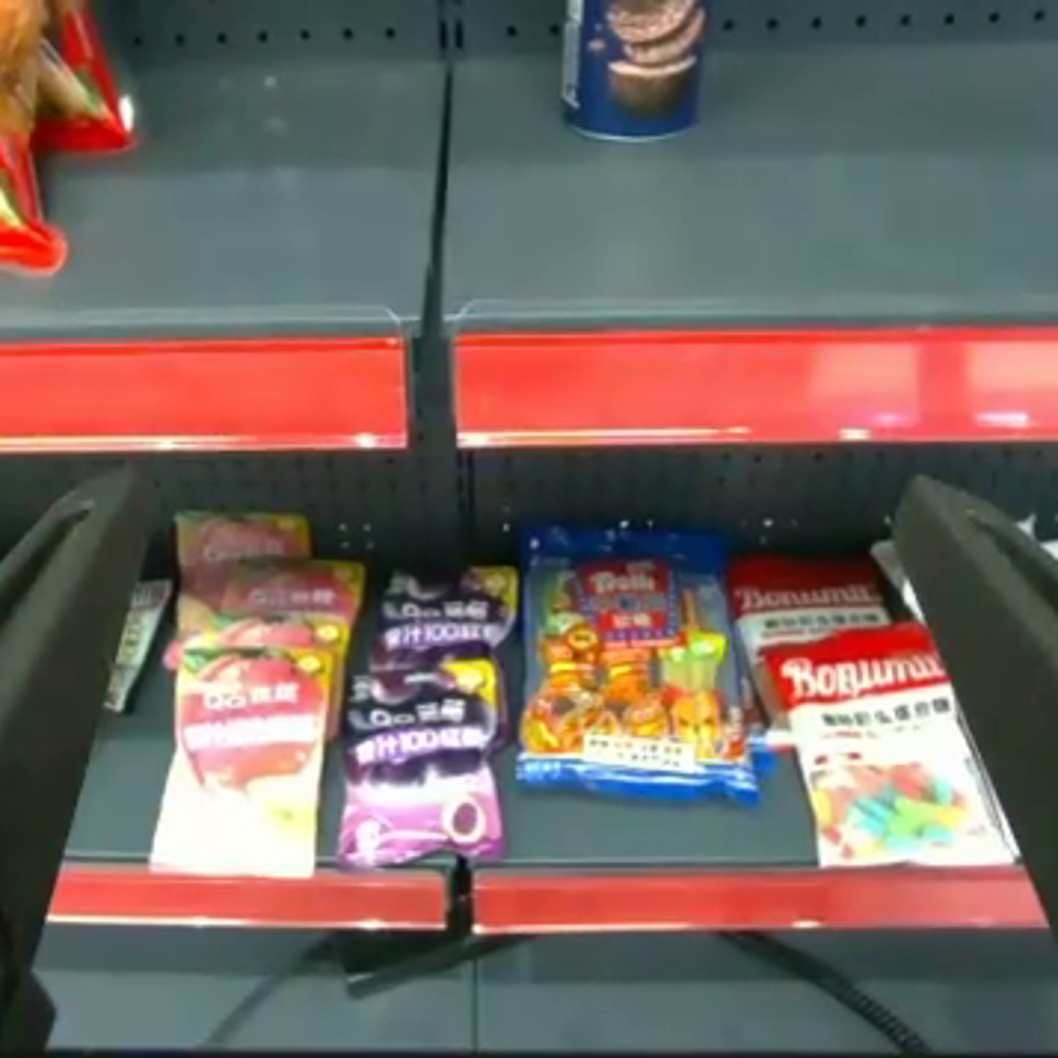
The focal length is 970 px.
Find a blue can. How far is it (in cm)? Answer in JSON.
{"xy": [644, 93], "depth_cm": 43.7}
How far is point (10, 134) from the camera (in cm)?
40.5
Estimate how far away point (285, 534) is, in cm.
78.7
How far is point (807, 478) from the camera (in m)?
0.754
